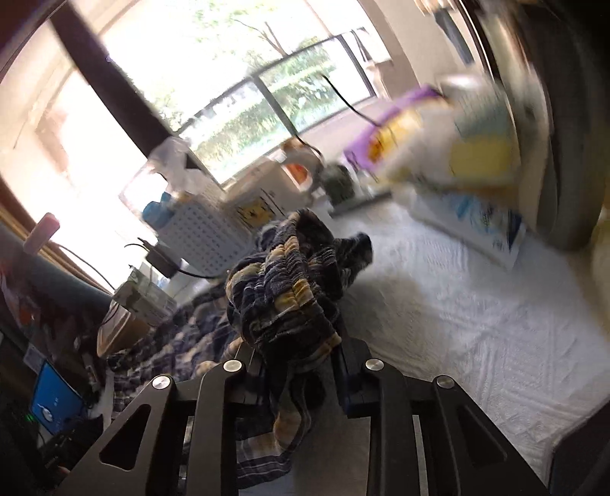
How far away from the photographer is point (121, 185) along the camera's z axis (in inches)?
60.42

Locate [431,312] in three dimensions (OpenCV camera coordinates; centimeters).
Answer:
(8.8, 3.5, 14.2)

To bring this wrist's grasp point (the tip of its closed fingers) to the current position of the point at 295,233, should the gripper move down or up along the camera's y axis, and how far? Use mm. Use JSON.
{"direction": "up", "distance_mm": 51}

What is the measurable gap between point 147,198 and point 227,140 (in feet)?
2.845

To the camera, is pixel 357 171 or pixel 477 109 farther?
pixel 357 171

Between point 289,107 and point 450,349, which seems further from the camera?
point 289,107

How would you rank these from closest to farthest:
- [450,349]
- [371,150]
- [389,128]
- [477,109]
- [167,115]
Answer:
[477,109] → [450,349] → [389,128] → [371,150] → [167,115]

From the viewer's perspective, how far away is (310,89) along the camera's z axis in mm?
1506

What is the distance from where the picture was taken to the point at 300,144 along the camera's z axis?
296 millimetres

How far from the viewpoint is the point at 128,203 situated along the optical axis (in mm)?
1642

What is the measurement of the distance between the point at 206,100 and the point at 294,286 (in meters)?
1.926

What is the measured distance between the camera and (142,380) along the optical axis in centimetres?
24.1

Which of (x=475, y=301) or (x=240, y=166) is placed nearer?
(x=475, y=301)

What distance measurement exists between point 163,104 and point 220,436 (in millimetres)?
2061

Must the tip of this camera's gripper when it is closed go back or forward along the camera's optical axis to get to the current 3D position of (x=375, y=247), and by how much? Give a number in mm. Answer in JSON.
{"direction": "forward", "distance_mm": 80}

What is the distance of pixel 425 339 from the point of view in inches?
5.23

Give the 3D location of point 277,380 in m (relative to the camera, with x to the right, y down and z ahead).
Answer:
(-0.011, 0.051, 0.091)

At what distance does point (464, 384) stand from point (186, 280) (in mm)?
432

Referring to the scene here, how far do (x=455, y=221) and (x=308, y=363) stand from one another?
15.0cm

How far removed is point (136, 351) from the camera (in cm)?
28.7

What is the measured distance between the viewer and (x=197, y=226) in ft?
0.955

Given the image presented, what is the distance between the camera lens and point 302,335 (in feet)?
0.282

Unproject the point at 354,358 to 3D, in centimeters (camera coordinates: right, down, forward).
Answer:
(1.9, 3.6, 8.1)

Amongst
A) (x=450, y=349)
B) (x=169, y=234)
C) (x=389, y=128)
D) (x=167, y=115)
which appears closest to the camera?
(x=450, y=349)

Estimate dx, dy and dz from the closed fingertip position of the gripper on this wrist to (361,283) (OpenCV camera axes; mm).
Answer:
(48, -18, 64)

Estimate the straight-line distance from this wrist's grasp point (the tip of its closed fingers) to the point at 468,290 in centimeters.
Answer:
11.5

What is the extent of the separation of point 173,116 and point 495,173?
2030mm
